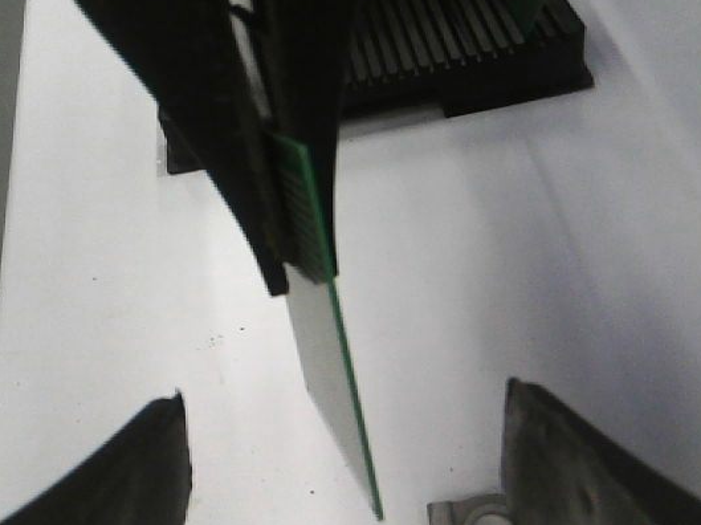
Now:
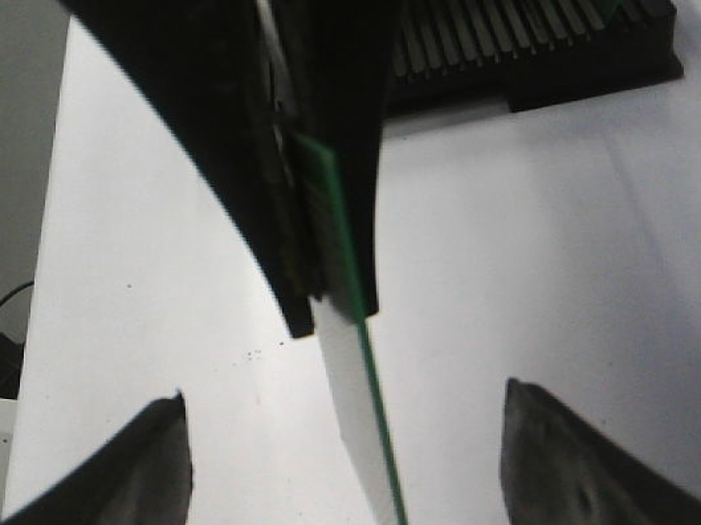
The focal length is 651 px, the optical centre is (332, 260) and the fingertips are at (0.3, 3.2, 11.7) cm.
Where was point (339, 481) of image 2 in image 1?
[298, 450]
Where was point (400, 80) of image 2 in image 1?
[347, 87]
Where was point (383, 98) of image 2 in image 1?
[338, 103]
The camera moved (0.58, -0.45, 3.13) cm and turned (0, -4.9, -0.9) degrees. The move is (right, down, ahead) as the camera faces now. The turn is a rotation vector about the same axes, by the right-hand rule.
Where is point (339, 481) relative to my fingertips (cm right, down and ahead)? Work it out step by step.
Same point in image 1: (298, 450)
Lens distortion: small
Corrected for the turn = (298, 450) rotated by (0, 4.9, 0.9) degrees = (351, 450)
Disparity in y = 450 - 481 = -31 px
Pixels from centre = 450 - 260 = 190 px
Depth = (focal length * move down - pixels from centre * move ahead) / disparity = (651 * (-0.45) - 190 * 3.13) / (-31) = (-292.95 - 594.7) / (-31) = -887.65 / (-31) = 28.6 cm
Right of the camera = (x - centre x) * depth / focal length = (339 - 332) * 28.6 / 651 = 0.3 cm
Down from the camera = (y - centre y) * depth / focal length = (481 - 260) * 28.6 / 651 = 9.7 cm
Offset = (right, down, depth) - fingertips = (0.3, 9.7, 28.6) - (0.3, 3.2, 11.7) = (0.0, 6.5, 16.9) cm
If I closed now, would that point be between the fingertips? no
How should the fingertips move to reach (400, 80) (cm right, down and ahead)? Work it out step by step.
Same point in image 1: (347, 87)
Lens distortion: small
Corrected for the turn = (347, 87) rotated by (0, 4.9, 0.9) degrees = (406, 87)
Disparity in y = 87 - 80 = 7 px, too small to triangulate
Estimated depth ≈ 34.8 cm
Right of the camera = (x - centre x) * depth / focal length = (400 - 332) * 34.8 / 651 = 3.6 cm
Down from the camera = (y - centre y) * depth / focal length = (80 - 260) * 34.8 / 651 = -9.6 cm
Offset = (right, down, depth) - fingertips = (3.6, -9.6, 34.8) - (0.3, 3.2, 11.7) = (3.3, -12.8, 23.1) cm
If I closed now, would that point be between the fingertips? no
